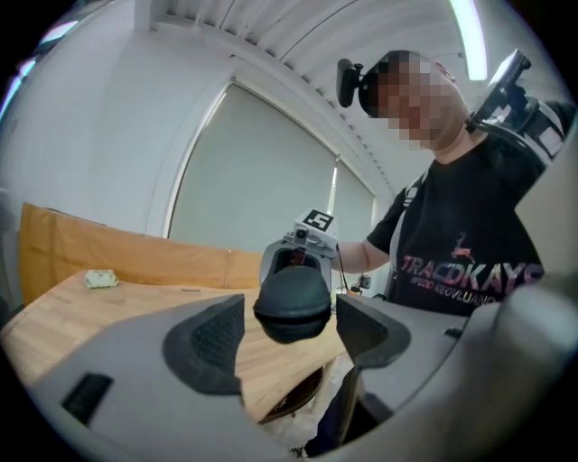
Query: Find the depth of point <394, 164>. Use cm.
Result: approximately 209.0cm
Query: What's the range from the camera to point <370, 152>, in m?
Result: approximately 2.006m
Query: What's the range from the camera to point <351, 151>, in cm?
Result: approximately 184.2cm
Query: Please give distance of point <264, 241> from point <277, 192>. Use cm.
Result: approximately 48.7cm
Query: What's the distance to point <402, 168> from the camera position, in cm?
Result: approximately 208.8cm
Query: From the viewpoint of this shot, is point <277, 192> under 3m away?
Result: yes
